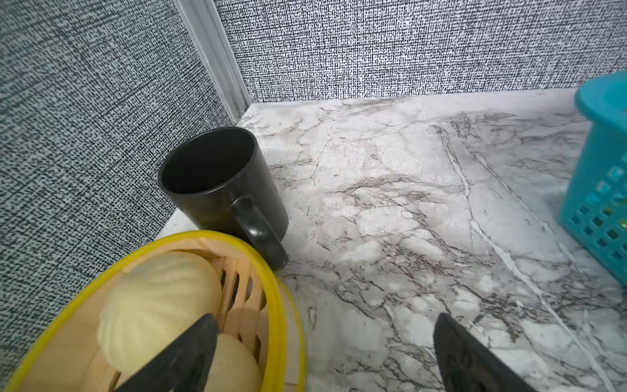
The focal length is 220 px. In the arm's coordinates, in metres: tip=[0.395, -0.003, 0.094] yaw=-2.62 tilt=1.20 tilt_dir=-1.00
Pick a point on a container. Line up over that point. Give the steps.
Container: at (64, 364)
Where the gripper would land: (334, 356)
Offset right in the picture: about -0.158 m
Offset up in the picture: about -0.007 m
Picture right, in the arm's axes = (cos(yaw), sin(yaw)) = (cos(-2.62), sin(-2.62)) = (-0.867, -0.498)
Picture up, in the arm's axes = (-sin(yaw), cos(yaw)) = (0.498, -0.867)
Move = offset right * picture right + offset up * picture up = -0.158 * (-0.867, -0.498) + (-0.007) * (0.498, -0.867) = (0.134, 0.085) m
Target = tip + move = (0.395, -0.003) + (0.134, 0.085) = (0.529, 0.082) m
Length of the move = sqrt(0.134^2 + 0.085^2) = 0.159 m
Already lined up (within 0.02 m)? 0.159 >= 0.02, so no
